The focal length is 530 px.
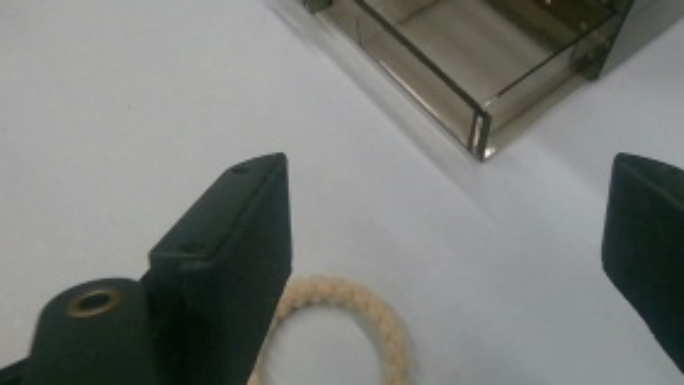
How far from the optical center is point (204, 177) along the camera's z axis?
0.206m

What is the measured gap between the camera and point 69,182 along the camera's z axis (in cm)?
20.8

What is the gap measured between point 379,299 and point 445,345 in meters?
0.025

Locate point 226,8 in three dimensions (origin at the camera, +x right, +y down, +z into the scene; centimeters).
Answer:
(-5.5, -8.9, 25.3)

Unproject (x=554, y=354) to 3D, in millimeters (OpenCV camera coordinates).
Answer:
(67, 51, 165)

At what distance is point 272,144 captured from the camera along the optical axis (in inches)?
8.34

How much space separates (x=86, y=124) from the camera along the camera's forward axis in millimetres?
222

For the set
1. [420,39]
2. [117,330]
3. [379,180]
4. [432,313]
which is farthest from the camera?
[420,39]

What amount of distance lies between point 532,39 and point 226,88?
0.445ft

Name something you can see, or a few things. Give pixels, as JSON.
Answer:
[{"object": "ring", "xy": [348, 359]}]

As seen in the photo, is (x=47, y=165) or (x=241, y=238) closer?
(x=241, y=238)

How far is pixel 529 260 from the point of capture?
181 mm

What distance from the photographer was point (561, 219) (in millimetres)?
187

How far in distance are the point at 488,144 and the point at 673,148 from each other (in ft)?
0.251

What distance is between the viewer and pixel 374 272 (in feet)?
0.600

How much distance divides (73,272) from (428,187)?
12.7cm

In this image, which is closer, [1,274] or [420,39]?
[1,274]

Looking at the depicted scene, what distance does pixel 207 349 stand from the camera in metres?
0.071
